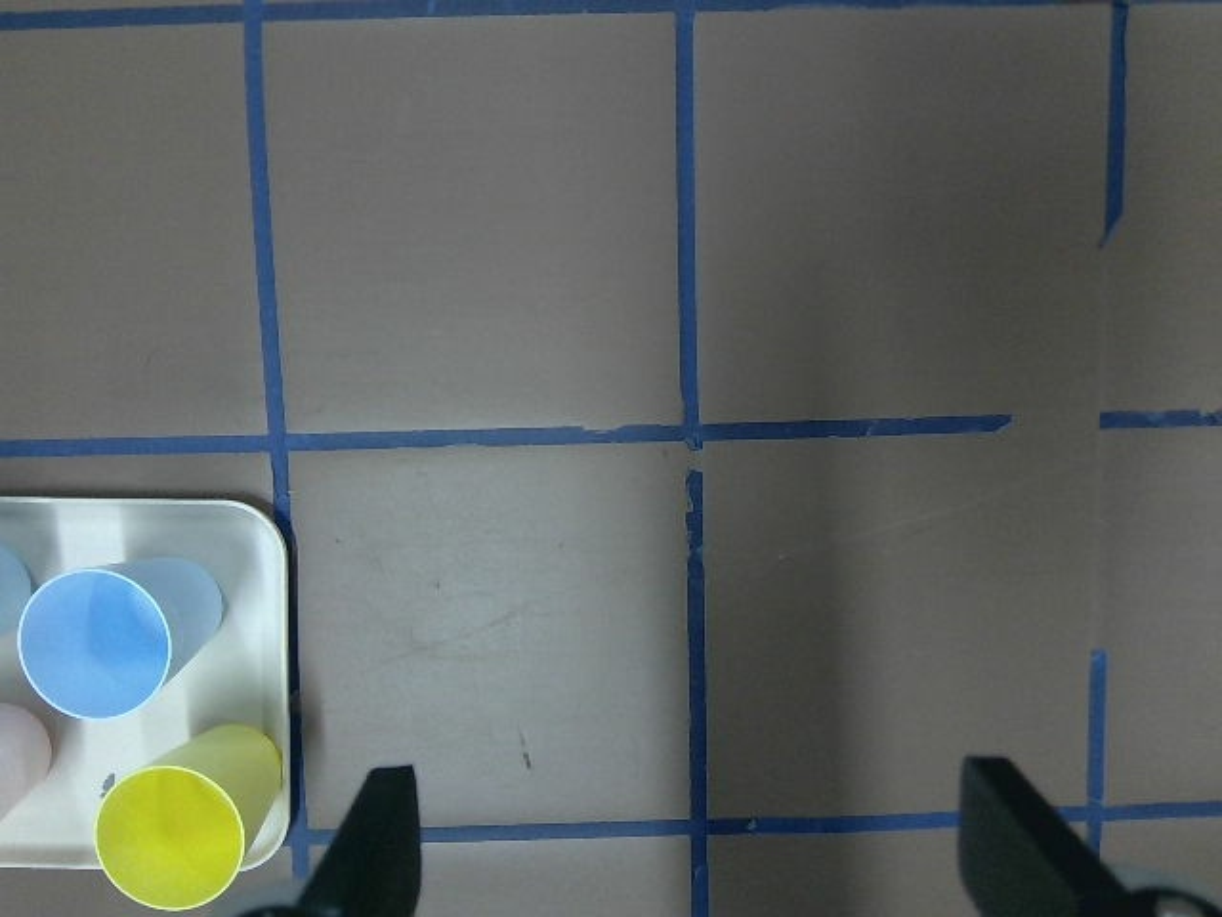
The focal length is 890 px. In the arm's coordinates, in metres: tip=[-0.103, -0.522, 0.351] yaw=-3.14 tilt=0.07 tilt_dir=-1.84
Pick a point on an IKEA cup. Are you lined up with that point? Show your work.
IKEA cup: at (111, 631)
Where the gripper would land: (632, 530)
Error right in the image ≈ -0.287 m
Error up in the image ≈ -0.046 m
Image right, in the arm's axes = (cos(yaw), sin(yaw)) = (cos(-3.14), sin(-3.14)) = (-1.000, -0.002)
Image up, in the arm's axes = (-sin(yaw), cos(yaw)) = (0.002, -1.000)
Move = error right × image right + error up × image up = -0.287 × (-1.000, -0.002) + (-0.046) × (0.002, -1.000) = (0.287, 0.047) m
Target = tip + move = (-0.103, -0.522) + (0.287, 0.047) = (0.184, -0.475) m
Distance to move = √(0.287² + 0.047²) = 0.291 m
Lined up (within 0.02 m)? 0.291 ≥ 0.02, so no
